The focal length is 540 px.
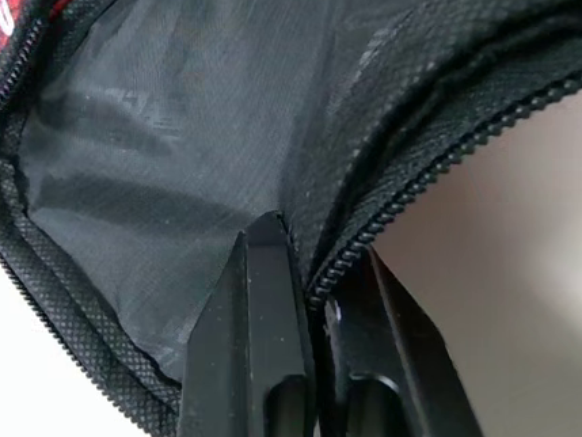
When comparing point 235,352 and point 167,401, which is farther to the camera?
point 167,401

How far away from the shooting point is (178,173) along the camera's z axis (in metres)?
0.114

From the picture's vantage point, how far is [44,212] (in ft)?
0.400

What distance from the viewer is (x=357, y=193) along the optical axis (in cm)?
7.1

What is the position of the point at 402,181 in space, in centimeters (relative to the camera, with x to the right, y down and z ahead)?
(1.3, -0.5, 6.6)

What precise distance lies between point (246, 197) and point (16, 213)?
0.058m

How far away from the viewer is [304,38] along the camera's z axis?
0.350 ft

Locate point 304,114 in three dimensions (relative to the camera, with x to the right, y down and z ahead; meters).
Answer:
(0.002, -0.020, 0.101)

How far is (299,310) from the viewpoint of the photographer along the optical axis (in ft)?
0.224

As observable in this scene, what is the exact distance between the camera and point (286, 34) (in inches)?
4.30

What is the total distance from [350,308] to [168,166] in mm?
62

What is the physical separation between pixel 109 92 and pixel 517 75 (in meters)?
0.092

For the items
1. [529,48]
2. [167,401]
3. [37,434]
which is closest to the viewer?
[529,48]

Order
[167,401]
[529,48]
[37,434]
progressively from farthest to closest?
[37,434]
[167,401]
[529,48]

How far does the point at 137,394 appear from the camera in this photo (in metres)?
0.097

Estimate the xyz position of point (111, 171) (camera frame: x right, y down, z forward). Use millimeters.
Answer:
(-41, -11, 119)

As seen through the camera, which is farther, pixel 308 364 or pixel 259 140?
pixel 259 140

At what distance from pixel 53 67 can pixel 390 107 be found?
0.317 ft

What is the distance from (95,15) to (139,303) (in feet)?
0.232

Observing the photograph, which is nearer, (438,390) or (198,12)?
(438,390)

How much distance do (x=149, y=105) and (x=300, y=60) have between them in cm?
3.7

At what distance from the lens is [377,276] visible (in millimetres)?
74

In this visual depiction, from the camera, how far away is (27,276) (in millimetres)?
110
